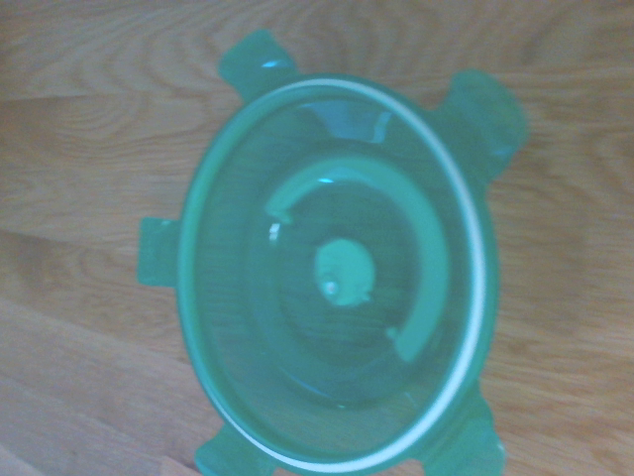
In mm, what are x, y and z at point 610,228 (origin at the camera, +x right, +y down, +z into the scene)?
(99, -1, 206)

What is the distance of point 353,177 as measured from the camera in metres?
0.257

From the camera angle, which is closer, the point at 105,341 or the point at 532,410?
the point at 532,410

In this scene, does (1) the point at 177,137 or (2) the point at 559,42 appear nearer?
(2) the point at 559,42

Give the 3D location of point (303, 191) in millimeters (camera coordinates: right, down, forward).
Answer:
(-7, -18, 273)

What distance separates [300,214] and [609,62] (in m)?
0.136

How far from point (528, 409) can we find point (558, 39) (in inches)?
5.30

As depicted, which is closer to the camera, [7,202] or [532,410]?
[532,410]

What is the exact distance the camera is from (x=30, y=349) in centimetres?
40.4

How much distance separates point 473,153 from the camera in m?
0.236

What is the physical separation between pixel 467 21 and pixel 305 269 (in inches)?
4.90

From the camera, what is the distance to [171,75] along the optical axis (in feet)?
1.137

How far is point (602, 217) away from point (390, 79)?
0.105 m

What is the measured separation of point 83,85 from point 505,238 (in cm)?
29.7

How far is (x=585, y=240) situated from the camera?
8.25 inches

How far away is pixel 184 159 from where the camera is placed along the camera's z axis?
0.334 m

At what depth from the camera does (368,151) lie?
0.825 ft

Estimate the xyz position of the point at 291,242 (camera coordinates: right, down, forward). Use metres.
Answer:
(-0.012, 0.005, 0.277)

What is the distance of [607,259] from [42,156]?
0.364 metres

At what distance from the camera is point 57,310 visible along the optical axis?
391 mm

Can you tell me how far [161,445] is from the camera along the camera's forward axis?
12.63 inches
